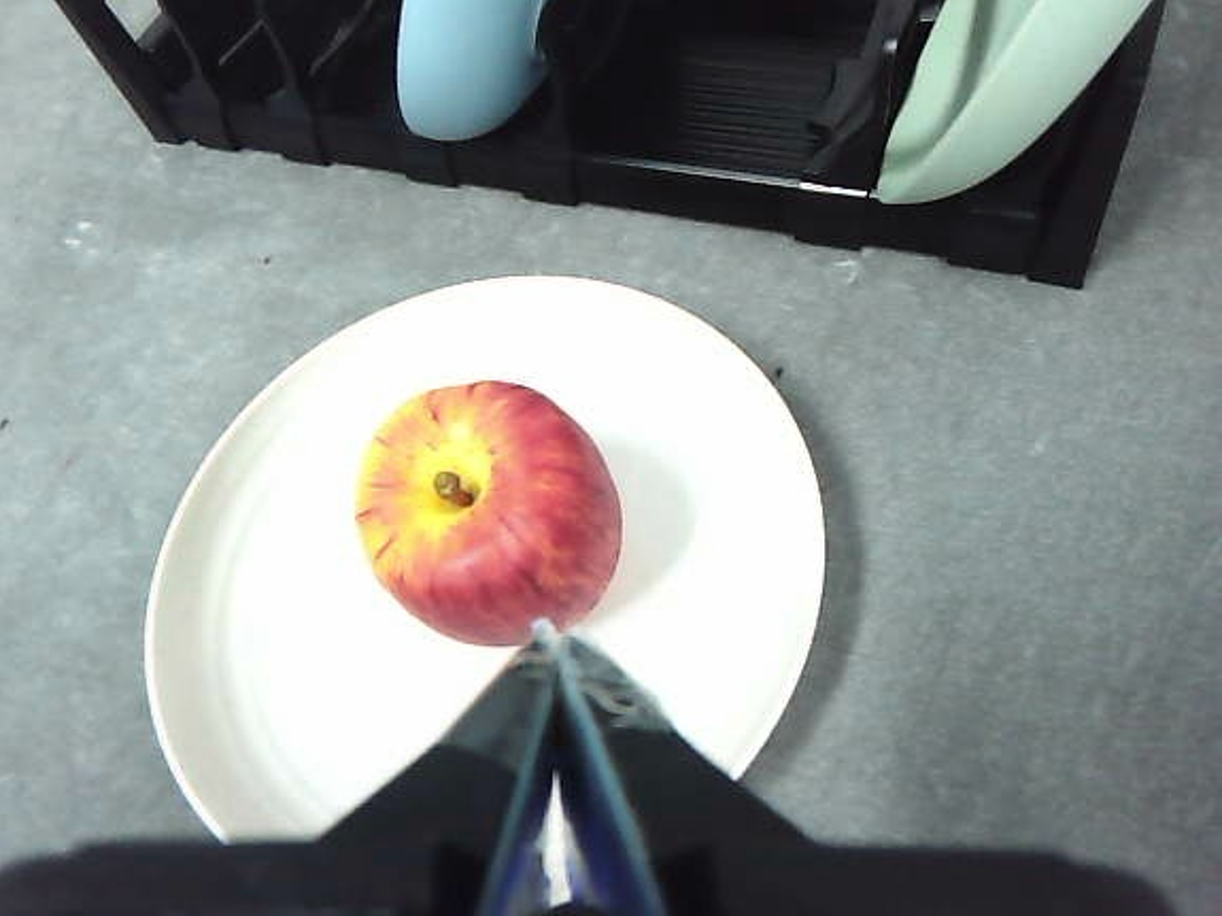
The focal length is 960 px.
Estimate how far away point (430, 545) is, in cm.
23.4
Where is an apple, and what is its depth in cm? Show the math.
Position in the image: (487, 494)
Edge pixels: (355, 512), (619, 512)
Apparent size = 619 - 355 = 264 px
True size ≈ 6.8 cm
Distance from the camera = focal length * true size / apparent size = 960 * 6.8 / 264 = 24.7 cm
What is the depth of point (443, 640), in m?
0.288
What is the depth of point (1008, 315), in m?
0.305
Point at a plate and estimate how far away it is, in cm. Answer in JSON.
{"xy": [298, 687], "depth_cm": 28.8}
